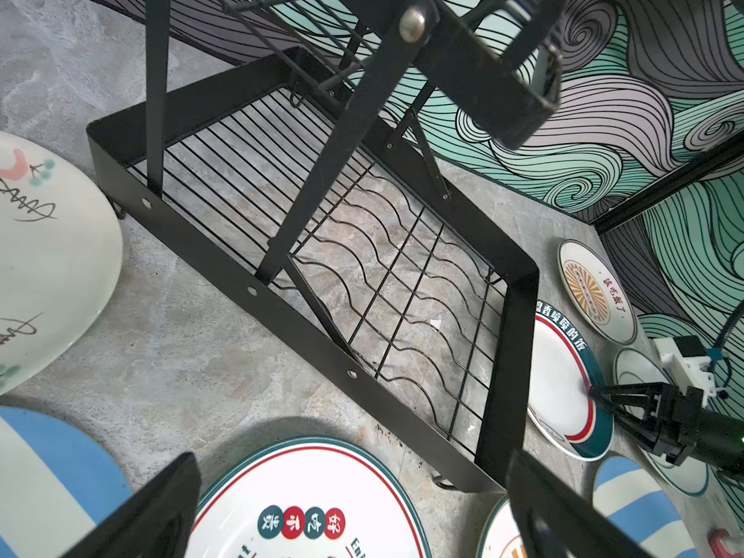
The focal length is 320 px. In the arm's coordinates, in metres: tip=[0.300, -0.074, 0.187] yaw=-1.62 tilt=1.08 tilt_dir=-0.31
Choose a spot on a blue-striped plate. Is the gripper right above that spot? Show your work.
Blue-striped plate: pixel (13, 483)
Going straight down, the gripper lands at: (245, 480)
Error right in the image ~ -0.125 m
Error up in the image ~ -0.002 m
Image right, in the arm's axes = (cos(yaw), sin(yaw)) = (cos(-1.62), sin(-1.62)) = (-0.049, -0.999)
Image up, in the arm's axes = (-sin(yaw), cos(yaw)) = (0.999, -0.049)
Move = error right * image right + error up * image up = -0.125 * (-0.049, -0.999) + (-0.002) * (0.999, -0.049) = (0.004, 0.125) m
New position = tip + move = (0.300, -0.074) + (0.004, 0.125) = (0.304, 0.051) m
Distance to move = sqrt(0.004**2 + 0.125**2) = 0.125 m
Lined up (within 0.02 m)? 0.125 >= 0.02, so no
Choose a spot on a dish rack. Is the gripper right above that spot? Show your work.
Dish rack: pixel (260, 165)
Going straight down, the gripper lands at: (245, 480)
Error right in the image ~ -0.030 m (as if seen from straight overhead; perspective puts the point's pixel right of the landing spot)
Error up in the image ~ 0.288 m
Image right, in the arm's axes = (cos(yaw), sin(yaw)) = (cos(-1.62), sin(-1.62)) = (-0.049, -0.999)
Image up, in the arm's axes = (-sin(yaw), cos(yaw)) = (0.999, -0.049)
Move = error right * image right + error up * image up = -0.030 * (-0.049, -0.999) + 0.288 * (0.999, -0.049) = (0.289, 0.016) m
New position = tip + move = (0.300, -0.074) + (0.289, 0.016) = (0.589, -0.058) m
Distance to move = sqrt(0.289**2 + 0.016**2) = 0.289 m
Lined up (within 0.02 m)? 0.289 >= 0.02, so no
